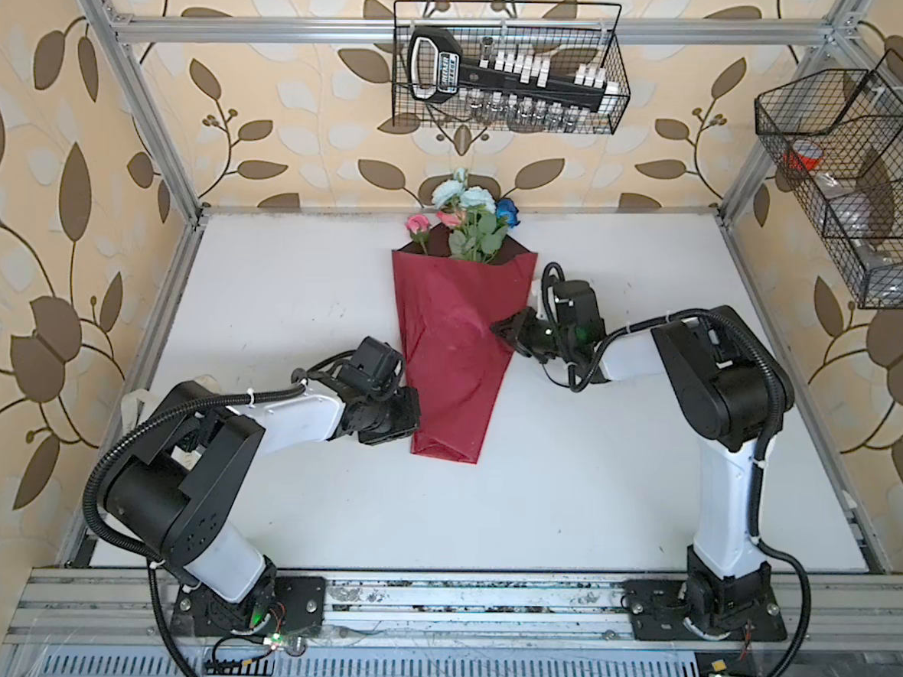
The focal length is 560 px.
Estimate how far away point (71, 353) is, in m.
0.883
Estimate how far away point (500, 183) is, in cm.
122.2
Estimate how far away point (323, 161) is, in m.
1.174
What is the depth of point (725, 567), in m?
0.632
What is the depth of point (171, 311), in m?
1.088
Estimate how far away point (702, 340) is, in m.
0.631
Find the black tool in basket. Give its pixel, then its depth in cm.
(438, 69), 87.7 cm
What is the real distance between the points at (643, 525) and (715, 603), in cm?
18.2
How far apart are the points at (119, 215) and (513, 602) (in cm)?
88.7
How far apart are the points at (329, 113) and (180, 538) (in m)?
0.810
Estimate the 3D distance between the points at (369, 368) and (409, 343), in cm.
23.3
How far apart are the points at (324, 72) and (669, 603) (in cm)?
98.5
